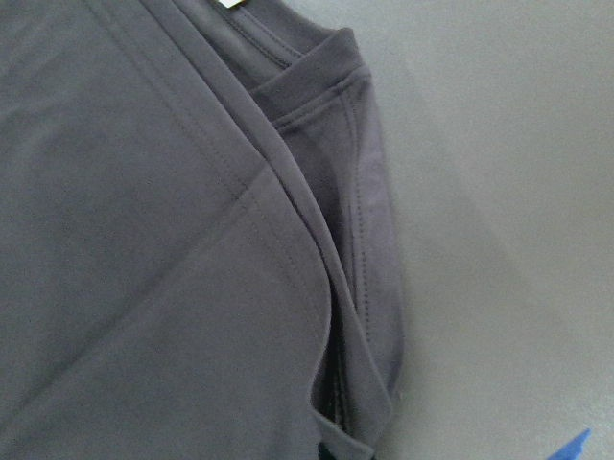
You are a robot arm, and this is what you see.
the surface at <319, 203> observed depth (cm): 19.7
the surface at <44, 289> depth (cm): 22.4
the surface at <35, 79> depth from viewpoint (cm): 23.4
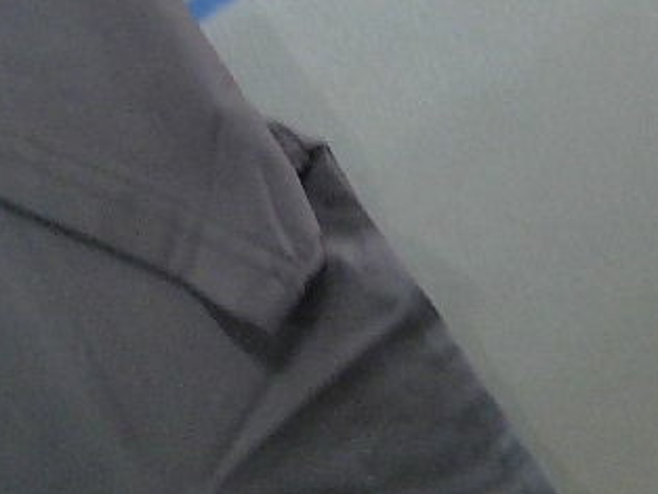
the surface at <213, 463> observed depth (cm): 30.3
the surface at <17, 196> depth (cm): 32.6
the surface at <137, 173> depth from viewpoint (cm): 32.3
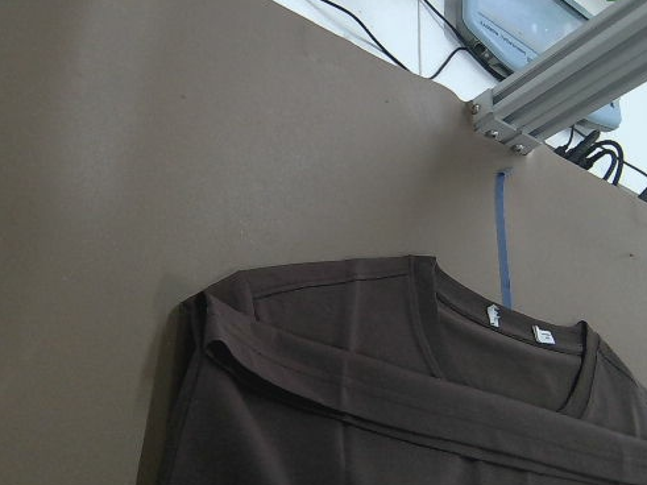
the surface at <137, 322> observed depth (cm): 30.9
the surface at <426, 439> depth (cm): 38.4
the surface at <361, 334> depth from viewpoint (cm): 38.6
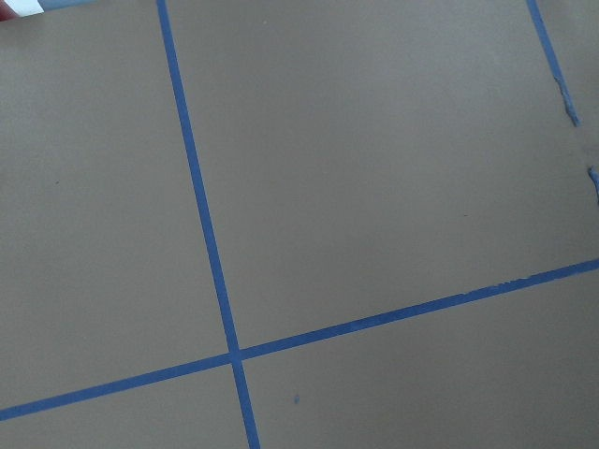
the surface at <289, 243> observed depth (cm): 43.9
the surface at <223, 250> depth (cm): 43.7
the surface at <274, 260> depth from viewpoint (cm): 43.6
